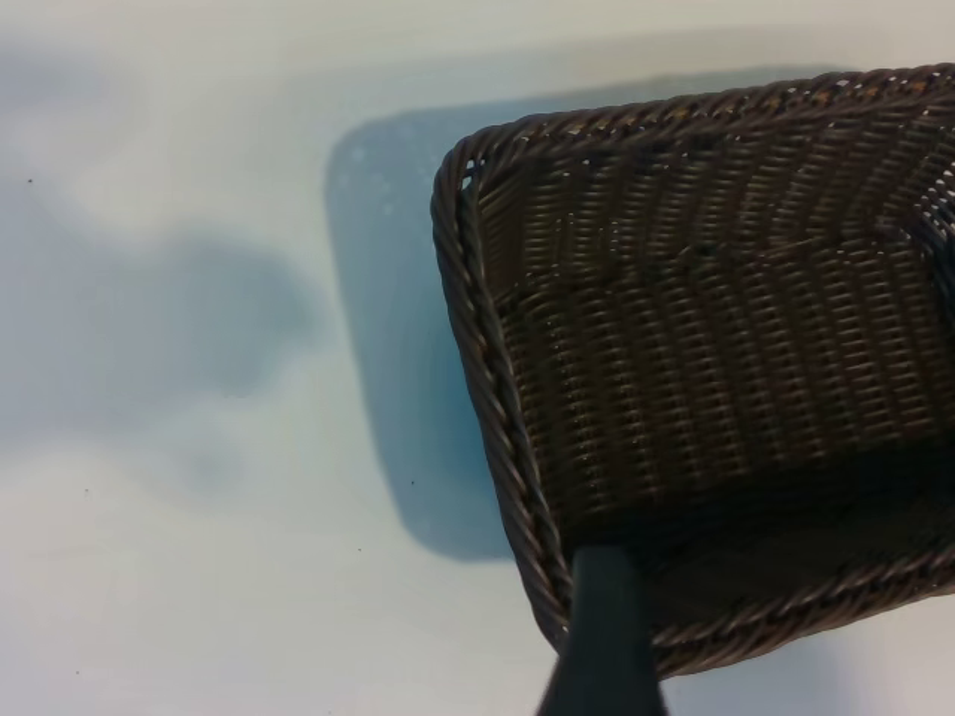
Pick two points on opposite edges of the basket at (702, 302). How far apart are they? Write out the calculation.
Real span ≈ 19.8 cm
Edges: (686, 98), (764, 650)
Span in pixels = √((764 − 686)² + (650 − 98)²) = 557 px
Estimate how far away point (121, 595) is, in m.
0.293
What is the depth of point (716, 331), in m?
0.362
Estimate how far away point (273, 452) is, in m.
0.319
